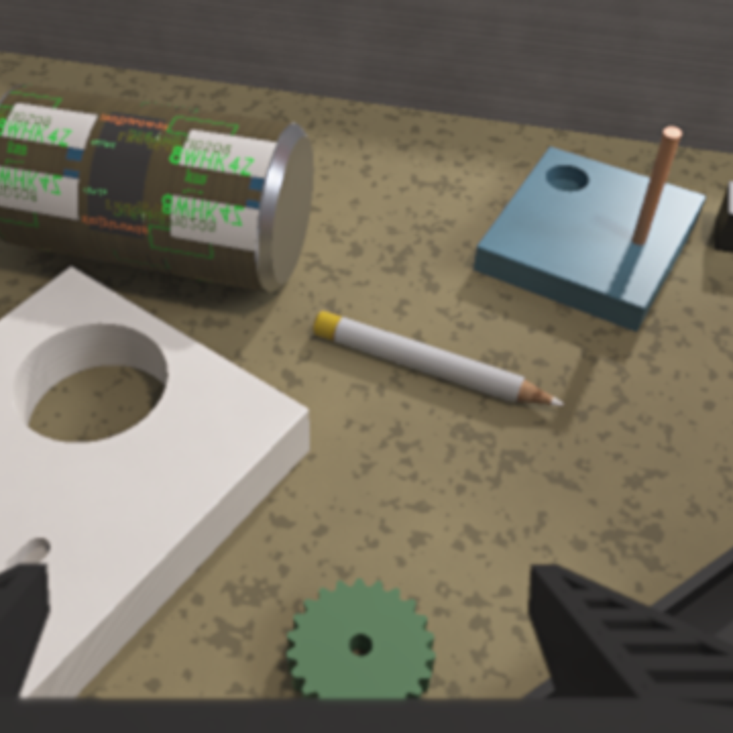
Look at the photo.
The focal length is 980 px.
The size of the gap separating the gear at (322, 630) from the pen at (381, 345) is 9.1 cm.
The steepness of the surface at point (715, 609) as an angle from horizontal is 0 degrees.
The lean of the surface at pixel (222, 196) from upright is 43 degrees.
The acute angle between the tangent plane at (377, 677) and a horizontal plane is 0 degrees.
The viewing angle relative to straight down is 41 degrees.
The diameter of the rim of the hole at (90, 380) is 5.5 cm.
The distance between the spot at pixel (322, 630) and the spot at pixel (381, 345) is 11.9 cm.
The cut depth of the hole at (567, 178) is 0.8 cm.
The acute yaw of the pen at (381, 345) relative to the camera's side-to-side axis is 24 degrees.
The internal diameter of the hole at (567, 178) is 1.9 cm.
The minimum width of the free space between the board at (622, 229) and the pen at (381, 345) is 4.9 cm.
